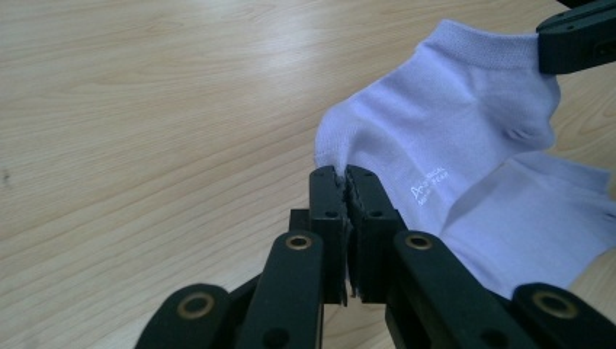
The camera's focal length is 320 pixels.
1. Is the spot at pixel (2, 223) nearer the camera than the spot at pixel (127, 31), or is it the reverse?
the spot at pixel (2, 223)
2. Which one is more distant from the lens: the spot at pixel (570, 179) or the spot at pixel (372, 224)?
the spot at pixel (570, 179)
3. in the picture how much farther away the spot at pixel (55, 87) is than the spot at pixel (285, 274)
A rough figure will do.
16 centimetres
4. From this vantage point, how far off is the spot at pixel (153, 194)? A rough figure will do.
19 centimetres
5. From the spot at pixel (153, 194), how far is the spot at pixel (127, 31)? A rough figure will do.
17 centimetres
